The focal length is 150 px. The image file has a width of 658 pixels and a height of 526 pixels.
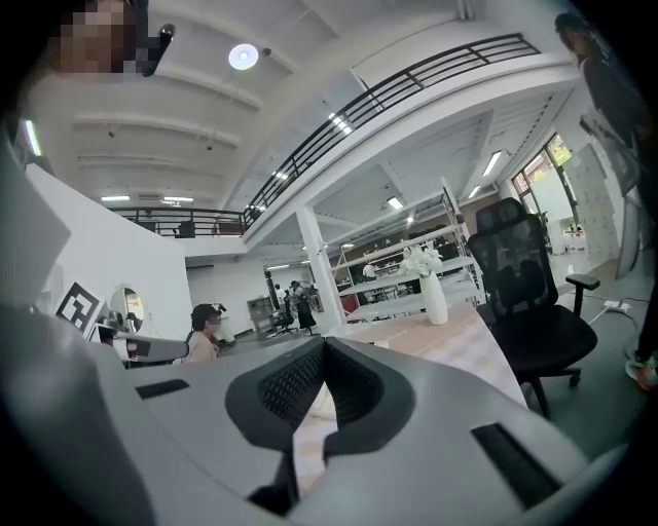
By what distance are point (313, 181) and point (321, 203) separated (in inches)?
35.14

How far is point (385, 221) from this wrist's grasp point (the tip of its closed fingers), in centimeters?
221.0

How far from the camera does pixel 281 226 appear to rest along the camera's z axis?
3184mm

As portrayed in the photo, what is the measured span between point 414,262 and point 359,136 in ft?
6.922

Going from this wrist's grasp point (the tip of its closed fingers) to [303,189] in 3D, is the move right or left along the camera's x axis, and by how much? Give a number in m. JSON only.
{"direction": "left", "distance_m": 0.397}

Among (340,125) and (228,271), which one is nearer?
(340,125)

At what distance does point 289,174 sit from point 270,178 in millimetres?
596

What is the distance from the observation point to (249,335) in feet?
13.563

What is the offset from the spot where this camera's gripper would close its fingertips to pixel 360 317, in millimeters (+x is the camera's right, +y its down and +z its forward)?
(516, 833, 2159)

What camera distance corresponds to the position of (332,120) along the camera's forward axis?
2.227m

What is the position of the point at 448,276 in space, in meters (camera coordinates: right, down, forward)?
(1.897, 0.259, 2.050)

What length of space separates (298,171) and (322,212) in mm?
1135

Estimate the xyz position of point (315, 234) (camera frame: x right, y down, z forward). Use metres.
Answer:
(-0.202, -0.431, 2.572)

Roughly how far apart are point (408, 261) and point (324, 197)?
2.342 meters

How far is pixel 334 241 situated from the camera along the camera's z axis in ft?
7.963

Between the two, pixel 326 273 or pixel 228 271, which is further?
pixel 228 271

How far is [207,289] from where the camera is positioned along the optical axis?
12.664 feet

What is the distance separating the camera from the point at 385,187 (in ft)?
10.257

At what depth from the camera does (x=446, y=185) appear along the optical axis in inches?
53.27

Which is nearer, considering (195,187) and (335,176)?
(335,176)

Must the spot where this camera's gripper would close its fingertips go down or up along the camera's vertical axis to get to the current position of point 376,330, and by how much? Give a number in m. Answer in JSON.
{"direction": "down", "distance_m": 0.248}

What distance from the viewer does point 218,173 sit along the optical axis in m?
4.938

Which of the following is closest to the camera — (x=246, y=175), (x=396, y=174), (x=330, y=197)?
(x=396, y=174)

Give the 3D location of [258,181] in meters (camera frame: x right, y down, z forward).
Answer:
(-3.001, -3.467, 6.039)

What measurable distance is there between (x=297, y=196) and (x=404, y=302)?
2.499 metres

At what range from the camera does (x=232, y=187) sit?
469.5 centimetres

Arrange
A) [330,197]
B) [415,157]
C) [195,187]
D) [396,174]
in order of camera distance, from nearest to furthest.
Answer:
[415,157] → [396,174] → [330,197] → [195,187]
